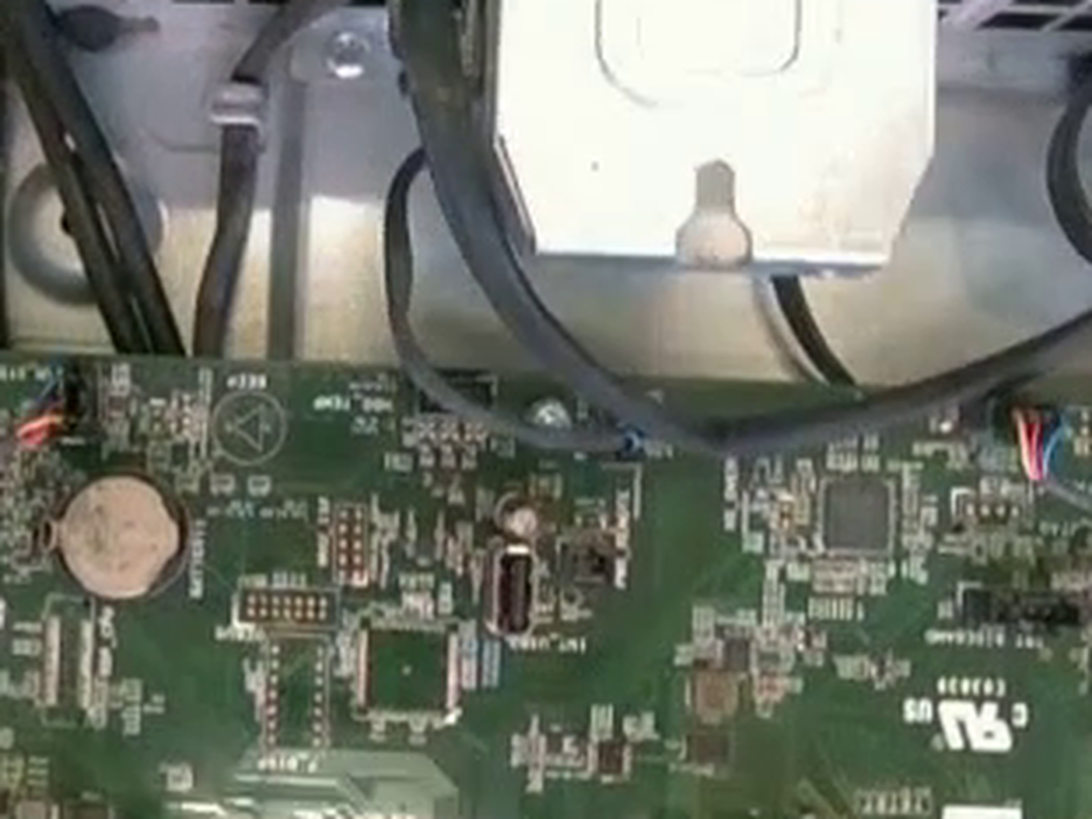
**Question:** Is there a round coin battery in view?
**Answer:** yes

